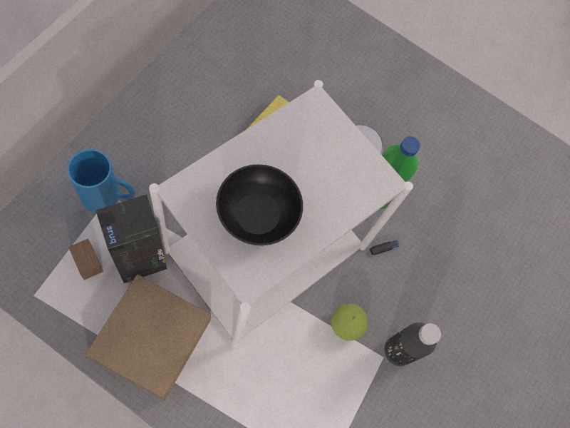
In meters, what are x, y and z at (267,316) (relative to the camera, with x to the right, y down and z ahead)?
(-0.030, 0.174, 1.064)

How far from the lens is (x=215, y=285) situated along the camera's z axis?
3.517ft

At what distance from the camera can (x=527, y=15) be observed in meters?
2.239

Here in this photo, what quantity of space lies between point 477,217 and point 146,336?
0.649m

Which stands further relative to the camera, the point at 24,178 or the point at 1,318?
the point at 1,318

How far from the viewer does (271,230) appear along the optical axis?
32.70 inches

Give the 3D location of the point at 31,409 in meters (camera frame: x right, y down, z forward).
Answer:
(-0.641, 0.493, 1.577)

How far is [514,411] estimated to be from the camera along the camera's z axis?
3.504ft

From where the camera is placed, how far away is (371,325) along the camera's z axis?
109.2cm

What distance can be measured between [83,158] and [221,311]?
1.134 ft

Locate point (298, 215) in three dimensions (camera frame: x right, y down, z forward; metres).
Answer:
(0.018, 0.002, 0.809)

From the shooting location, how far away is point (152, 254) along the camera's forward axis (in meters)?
0.983

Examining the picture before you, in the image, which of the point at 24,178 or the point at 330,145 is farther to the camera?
the point at 24,178

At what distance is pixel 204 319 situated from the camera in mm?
1008

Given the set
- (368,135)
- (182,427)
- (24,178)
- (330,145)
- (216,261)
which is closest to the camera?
(216,261)

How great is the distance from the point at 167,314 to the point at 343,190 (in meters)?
0.360

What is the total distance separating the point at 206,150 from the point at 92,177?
213 millimetres

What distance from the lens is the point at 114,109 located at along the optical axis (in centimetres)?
118.3

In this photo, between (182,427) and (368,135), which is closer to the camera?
(182,427)

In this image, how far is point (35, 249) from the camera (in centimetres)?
107.0

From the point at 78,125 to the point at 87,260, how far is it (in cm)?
45.2

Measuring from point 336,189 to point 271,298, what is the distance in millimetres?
290

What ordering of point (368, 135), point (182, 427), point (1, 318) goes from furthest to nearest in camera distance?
point (1, 318) → point (368, 135) → point (182, 427)
